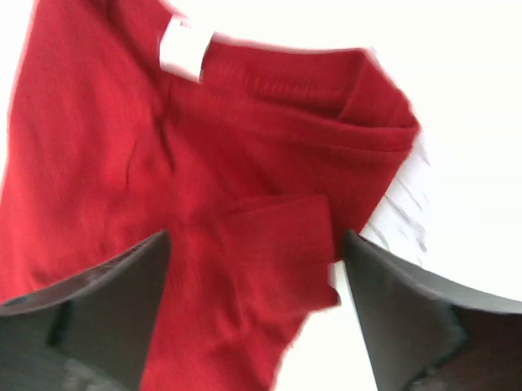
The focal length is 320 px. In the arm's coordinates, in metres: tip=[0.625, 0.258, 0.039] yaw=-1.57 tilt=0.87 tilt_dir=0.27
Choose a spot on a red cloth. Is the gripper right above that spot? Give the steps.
Red cloth: at (258, 162)
Spot straight below the gripper: (262, 236)
Gap right in the image ≈ -0.004 m
Gap up in the image ≈ 0.037 m
Image right, in the arm's axes = (cos(yaw), sin(yaw)) = (cos(-1.57), sin(-1.57)) = (0.001, -1.000)
Image up, in the arm's axes = (-sin(yaw), cos(yaw)) = (1.000, 0.001)
Move = gap right * image right + gap up * image up = -0.004 * (0.001, -1.000) + 0.037 * (1.000, 0.001) = (0.037, 0.004) m
Goal = tip + move = (0.625, 0.258) + (0.037, 0.004) = (0.662, 0.262) m
Distance to move = sqrt(0.037^2 + 0.004^2) = 0.037 m
Lined up (within 0.02 m)? 0.037 >= 0.02, so no
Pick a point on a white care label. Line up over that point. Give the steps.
White care label: at (183, 45)
Spot straight below the gripper: (262, 236)
Gap right in the image ≈ -0.043 m
Gap up in the image ≈ 0.100 m
Image right, in the arm's axes = (cos(yaw), sin(yaw)) = (cos(-1.57), sin(-1.57)) = (0.001, -1.000)
Image up, in the arm's axes = (-sin(yaw), cos(yaw)) = (1.000, 0.001)
Move = gap right * image right + gap up * image up = -0.043 * (0.001, -1.000) + 0.100 * (1.000, 0.001) = (0.100, 0.043) m
Goal = tip + move = (0.625, 0.258) + (0.100, 0.043) = (0.725, 0.301) m
Distance to move = sqrt(0.100^2 + 0.043^2) = 0.109 m
Lined up before moving (within 0.02 m)? 0.109 >= 0.02, so no
